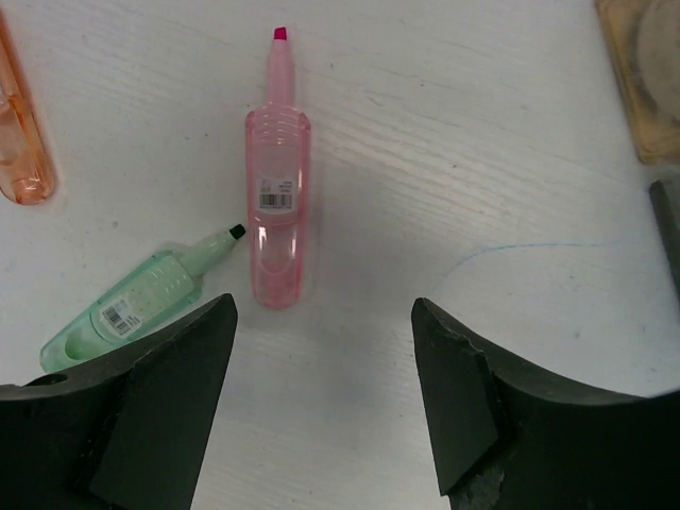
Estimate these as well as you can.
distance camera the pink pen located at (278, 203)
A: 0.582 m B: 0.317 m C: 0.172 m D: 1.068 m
C: 0.172 m
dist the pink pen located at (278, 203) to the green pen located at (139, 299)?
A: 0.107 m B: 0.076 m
B: 0.076 m
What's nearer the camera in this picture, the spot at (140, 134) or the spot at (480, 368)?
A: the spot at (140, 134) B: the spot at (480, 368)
B: the spot at (480, 368)
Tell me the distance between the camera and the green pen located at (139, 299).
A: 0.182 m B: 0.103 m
A: 0.182 m
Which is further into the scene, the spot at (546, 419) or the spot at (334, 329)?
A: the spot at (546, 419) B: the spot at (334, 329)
B: the spot at (334, 329)
